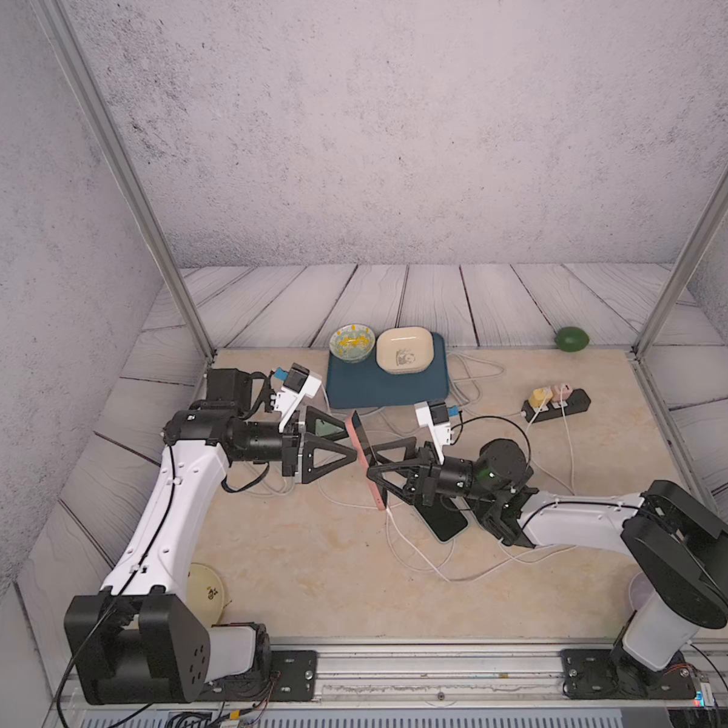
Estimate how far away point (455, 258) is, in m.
1.068
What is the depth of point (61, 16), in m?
0.715
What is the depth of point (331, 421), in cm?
71.2
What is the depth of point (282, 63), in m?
0.779
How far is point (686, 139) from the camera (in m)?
0.875
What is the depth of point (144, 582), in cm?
41.7
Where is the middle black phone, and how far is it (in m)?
(440, 514), 0.906 m
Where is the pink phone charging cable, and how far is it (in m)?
(518, 562), 0.865 m
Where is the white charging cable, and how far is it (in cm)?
(442, 555), 87.9 cm
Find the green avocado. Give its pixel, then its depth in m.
(568, 339), 1.210 m
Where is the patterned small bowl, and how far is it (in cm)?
(350, 343), 121.0 cm
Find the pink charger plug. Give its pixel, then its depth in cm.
(563, 391), 104.9 cm
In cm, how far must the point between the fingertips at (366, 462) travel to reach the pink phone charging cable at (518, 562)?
39.4
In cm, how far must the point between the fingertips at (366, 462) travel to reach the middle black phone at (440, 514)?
29.1
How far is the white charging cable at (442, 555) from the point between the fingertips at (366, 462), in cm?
31.4
